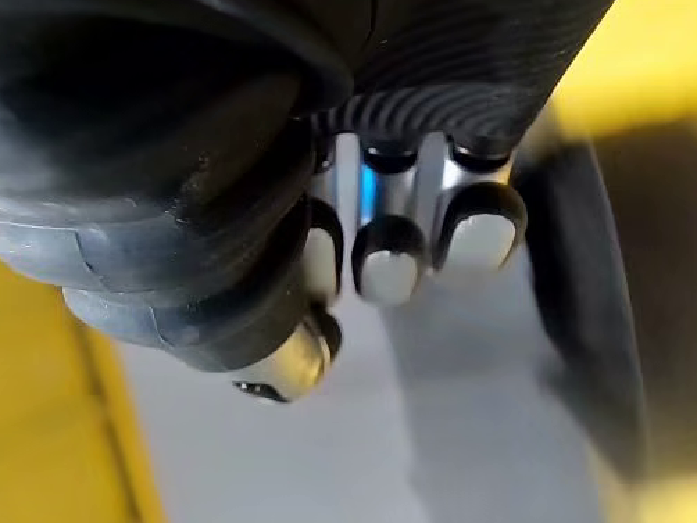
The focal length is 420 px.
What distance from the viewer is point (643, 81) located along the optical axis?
7.42 inches

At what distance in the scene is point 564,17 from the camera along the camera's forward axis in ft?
0.248

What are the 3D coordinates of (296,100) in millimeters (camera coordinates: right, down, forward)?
(-8, -25, 67)

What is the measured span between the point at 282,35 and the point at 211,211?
0.078 ft

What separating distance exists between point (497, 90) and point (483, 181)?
0.094 ft

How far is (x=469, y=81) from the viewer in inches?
3.31

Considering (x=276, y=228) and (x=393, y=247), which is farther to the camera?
(x=393, y=247)

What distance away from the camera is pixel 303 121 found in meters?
0.075

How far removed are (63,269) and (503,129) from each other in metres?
0.092

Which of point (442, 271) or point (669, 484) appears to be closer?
point (442, 271)

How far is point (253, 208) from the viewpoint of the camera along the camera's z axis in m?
0.063

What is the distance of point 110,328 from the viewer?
7.6 cm

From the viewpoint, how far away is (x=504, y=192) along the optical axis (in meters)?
0.112

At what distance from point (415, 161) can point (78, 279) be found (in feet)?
0.275

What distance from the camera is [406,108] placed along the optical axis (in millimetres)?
90

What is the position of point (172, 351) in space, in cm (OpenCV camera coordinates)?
(-3.4, 1.7, 7.7)

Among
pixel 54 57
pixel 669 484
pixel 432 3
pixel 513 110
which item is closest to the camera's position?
pixel 54 57

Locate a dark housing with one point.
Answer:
[664,326]
